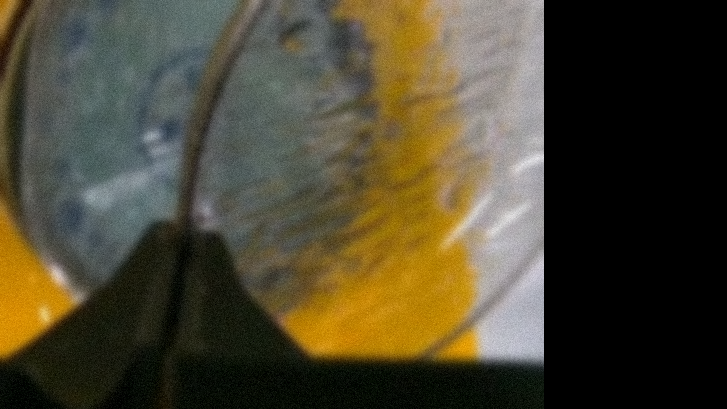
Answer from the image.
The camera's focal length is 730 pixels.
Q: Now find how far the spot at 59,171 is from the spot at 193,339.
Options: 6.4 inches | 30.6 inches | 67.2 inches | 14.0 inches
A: 6.4 inches
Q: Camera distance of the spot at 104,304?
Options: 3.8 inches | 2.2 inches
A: 3.8 inches
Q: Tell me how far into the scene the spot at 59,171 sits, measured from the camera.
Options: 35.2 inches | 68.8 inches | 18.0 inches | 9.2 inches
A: 9.2 inches
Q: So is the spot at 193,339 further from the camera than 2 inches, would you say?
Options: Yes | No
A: Yes
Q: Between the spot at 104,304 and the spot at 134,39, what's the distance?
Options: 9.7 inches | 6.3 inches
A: 6.3 inches
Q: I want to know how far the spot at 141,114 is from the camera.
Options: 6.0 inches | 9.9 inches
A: 9.9 inches
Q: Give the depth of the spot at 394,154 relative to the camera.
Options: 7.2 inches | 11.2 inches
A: 7.2 inches
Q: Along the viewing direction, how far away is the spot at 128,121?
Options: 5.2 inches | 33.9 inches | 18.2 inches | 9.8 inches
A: 9.8 inches
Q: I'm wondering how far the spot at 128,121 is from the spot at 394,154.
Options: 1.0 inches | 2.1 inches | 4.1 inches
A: 4.1 inches
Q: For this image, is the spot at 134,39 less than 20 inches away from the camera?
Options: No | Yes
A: Yes
